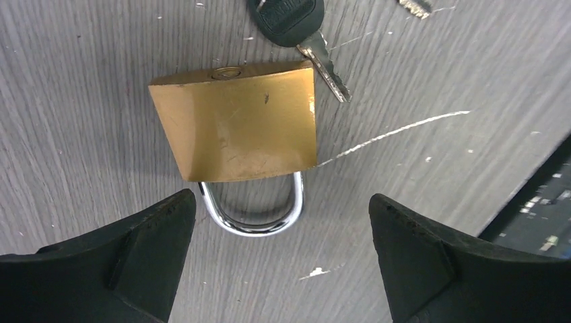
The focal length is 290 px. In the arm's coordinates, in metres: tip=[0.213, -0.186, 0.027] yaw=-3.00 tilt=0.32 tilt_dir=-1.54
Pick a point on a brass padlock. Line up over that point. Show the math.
Brass padlock: pixel (236, 125)
Spot straight below the gripper: (279, 180)
Error right in the image ≈ -0.018 m
Error up in the image ≈ 0.044 m
Image right, in the arm's axes = (cos(yaw), sin(yaw)) = (cos(-3.00), sin(-3.00)) = (-0.990, -0.141)
Image up, in the arm's axes = (-sin(yaw), cos(yaw)) = (0.141, -0.990)
Move = error right · image right + error up · image up = -0.018 · (-0.990, -0.141) + 0.044 · (0.141, -0.990) = (0.024, -0.041) m
Target = tip + move = (0.213, -0.186) + (0.024, -0.041) = (0.237, -0.227) m
Distance to move = √(0.024² + (-0.041)²) = 0.048 m
Already lined up (within 0.02 m)? 0.048 ≥ 0.02, so no
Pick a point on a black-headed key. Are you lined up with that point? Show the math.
Black-headed key: pixel (289, 17)
Spot straight below the gripper: (279, 180)
Error right in the image ≈ 0.005 m
Error up in the image ≈ 0.083 m
Image right, in the arm's axes = (cos(yaw), sin(yaw)) = (cos(-3.00), sin(-3.00)) = (-0.990, -0.141)
Image up, in the arm's axes = (-sin(yaw), cos(yaw)) = (0.141, -0.990)
Move = error right · image right + error up · image up = 0.005 · (-0.990, -0.141) + 0.083 · (0.141, -0.990) = (0.007, -0.083) m
Target = tip + move = (0.213, -0.186) + (0.007, -0.083) = (0.220, -0.269) m
Distance to move = √(0.007² + (-0.083)²) = 0.083 m
Lined up (within 0.02 m)? 0.083 ≥ 0.02, so no
